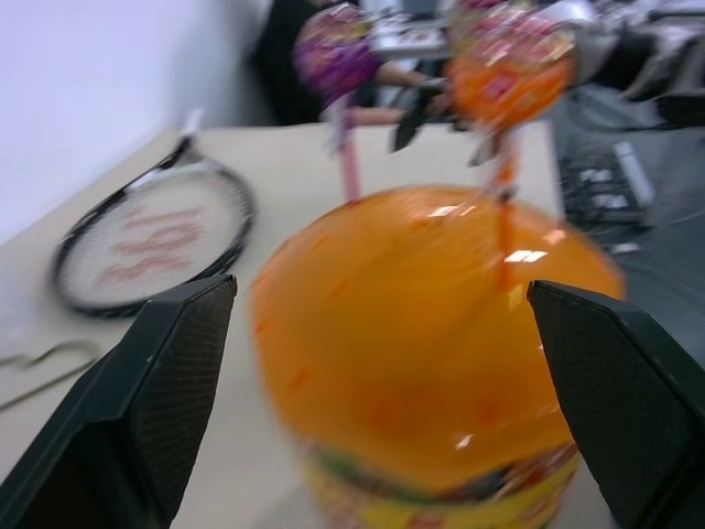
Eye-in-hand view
Input: How far would I have to move to get from the spot at pixel 654,354 to the spot at pixel 577,299 in a straight line, in cm?
Output: About 2.1 centimetres.
Input: Which is farther out, the spot at pixel 166,331 or the spot at pixel 486,443?
Output: the spot at pixel 486,443
Input: How far does the camera sit from the spot at pixel 592,461, in cm?
Output: Roughly 7.7 centimetres.
Input: Tell which is farther away: the spot at pixel 684,460 or the spot at pixel 577,299.
Output: The spot at pixel 577,299 is further.
